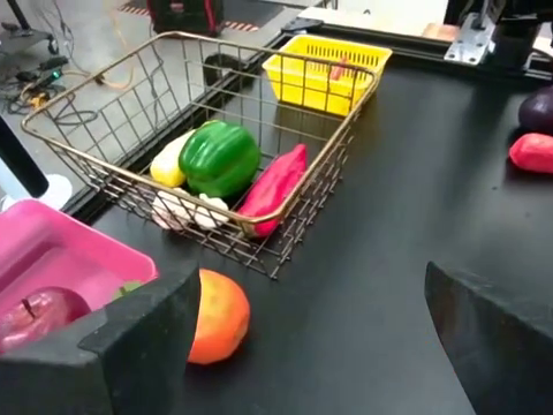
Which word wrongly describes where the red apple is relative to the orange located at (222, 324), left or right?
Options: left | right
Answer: right
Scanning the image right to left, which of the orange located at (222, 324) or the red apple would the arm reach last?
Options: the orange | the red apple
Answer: the red apple
